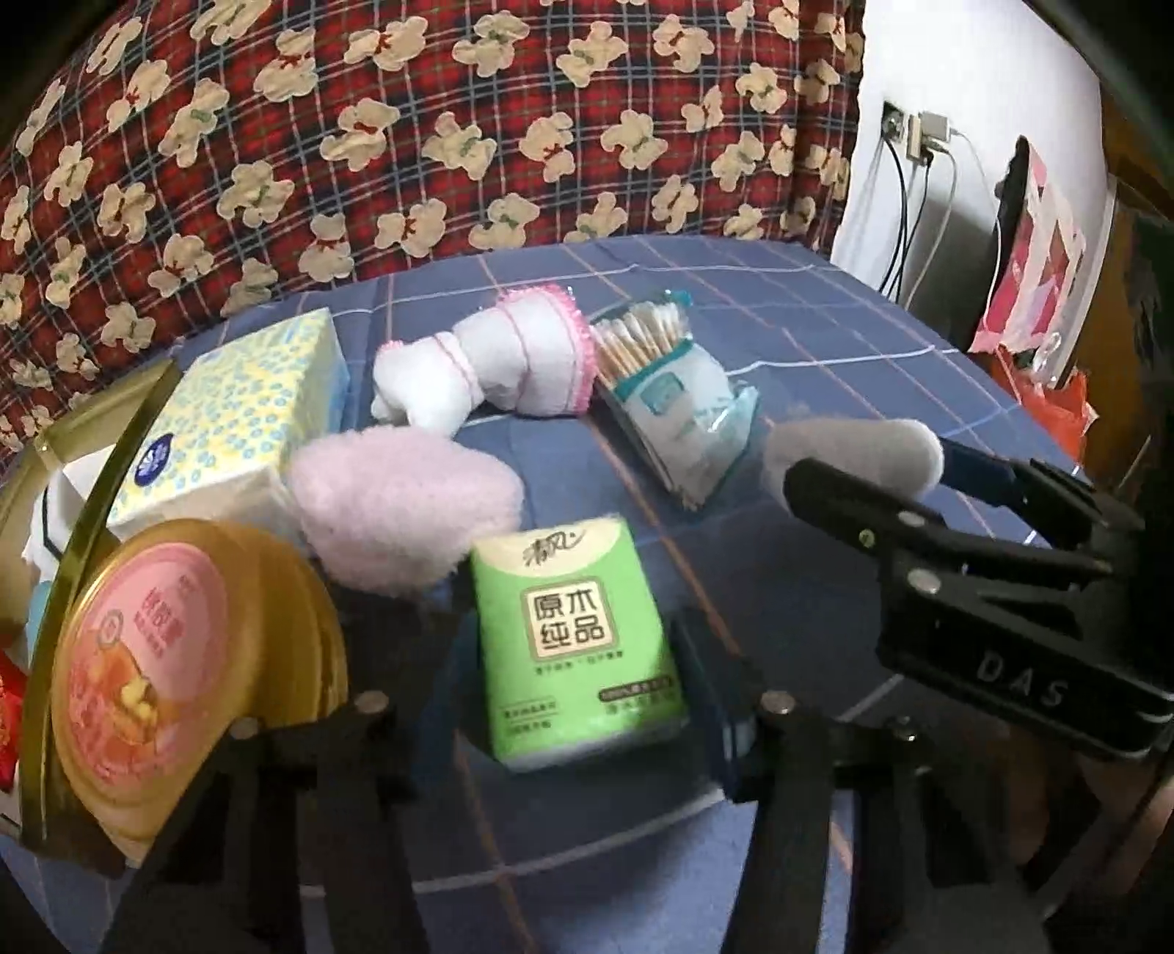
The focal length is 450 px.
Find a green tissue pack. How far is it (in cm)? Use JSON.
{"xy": [580, 674], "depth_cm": 10.2}
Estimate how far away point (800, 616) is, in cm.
14.1
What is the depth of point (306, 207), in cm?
29.4
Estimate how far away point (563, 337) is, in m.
0.18
